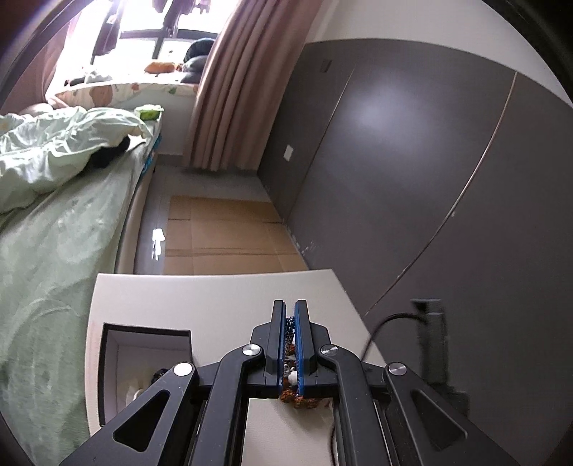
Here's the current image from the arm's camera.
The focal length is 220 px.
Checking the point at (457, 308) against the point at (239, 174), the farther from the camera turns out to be the point at (239, 174).
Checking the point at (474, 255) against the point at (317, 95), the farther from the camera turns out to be the point at (317, 95).
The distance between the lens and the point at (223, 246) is 102.2 centimeters.
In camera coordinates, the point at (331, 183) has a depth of 95.1 centimeters.
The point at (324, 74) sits 93.5 centimeters from the camera.
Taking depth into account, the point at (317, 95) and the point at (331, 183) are 56.4 centimeters apart.
